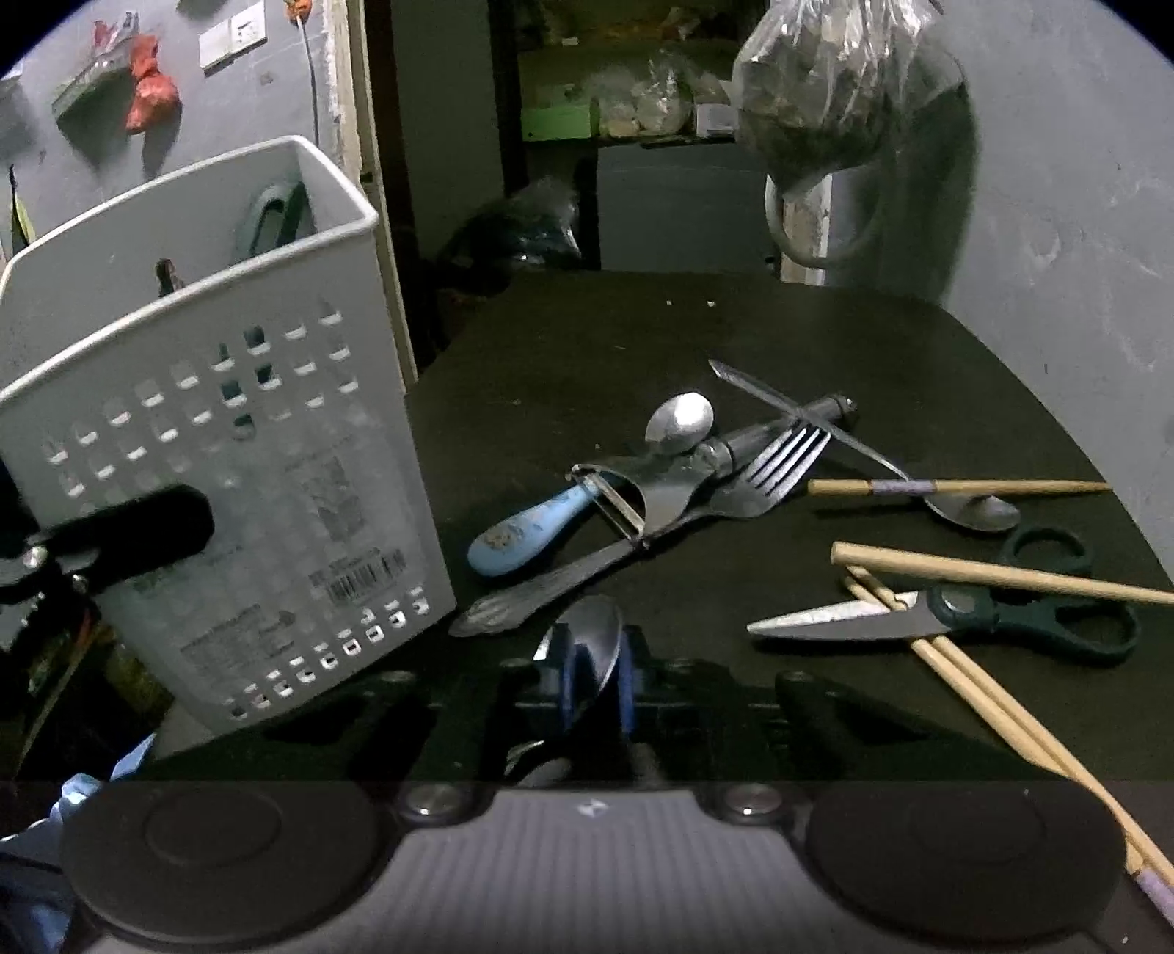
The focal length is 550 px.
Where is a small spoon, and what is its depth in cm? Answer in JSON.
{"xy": [679, 423], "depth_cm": 27.2}
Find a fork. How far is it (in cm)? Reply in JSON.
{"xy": [771, 470], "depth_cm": 24.6}
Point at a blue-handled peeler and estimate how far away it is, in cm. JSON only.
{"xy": [542, 525], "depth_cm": 21.8}
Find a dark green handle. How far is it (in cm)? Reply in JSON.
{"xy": [271, 213], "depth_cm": 14.3}
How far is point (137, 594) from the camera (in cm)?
10.6
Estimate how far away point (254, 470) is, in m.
0.120
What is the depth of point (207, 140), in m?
0.652
